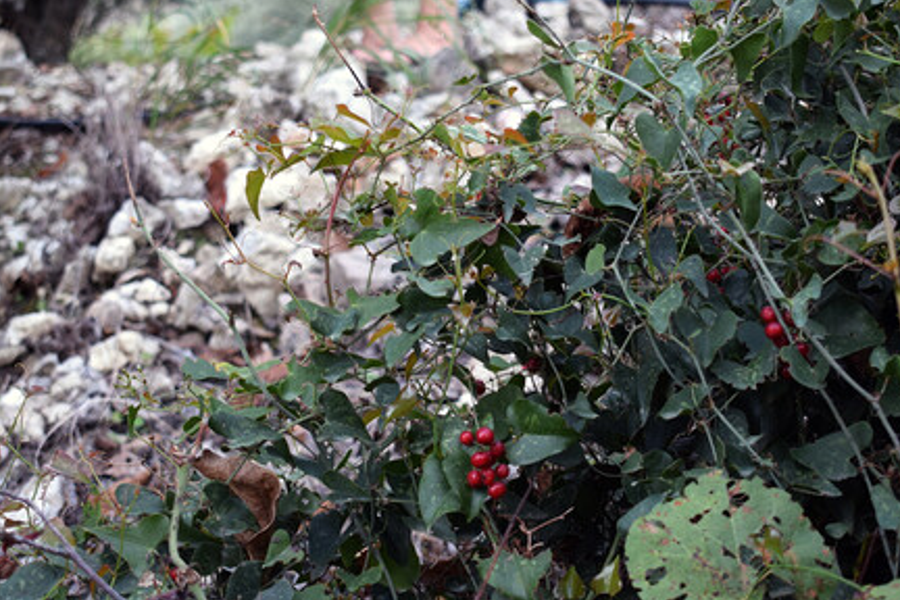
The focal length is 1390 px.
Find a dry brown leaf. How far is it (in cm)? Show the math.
Position in the image: (246, 492)
Edge pixels: (209, 451), (267, 551)
Size in the image = √((267 − 209)² + (551 − 451)²) = 116 px
True size ≈ 6.5 cm
Depth = focal length × true size / size in the image = 1390 × 6.5 / 116 = 77.9 cm
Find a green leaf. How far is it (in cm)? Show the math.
Position in the image: (723, 553)
Edge pixels: (626, 563), (828, 548)
Size in the image = √((828 − 626)² + (563 − 548)²) = 203 px
True size ≈ 10.3 cm
Depth = focal length × true size / size in the image = 1390 × 10.3 / 203 = 70.5 cm
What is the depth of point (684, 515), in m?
0.717
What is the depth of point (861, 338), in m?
0.732
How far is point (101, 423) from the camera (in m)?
1.123
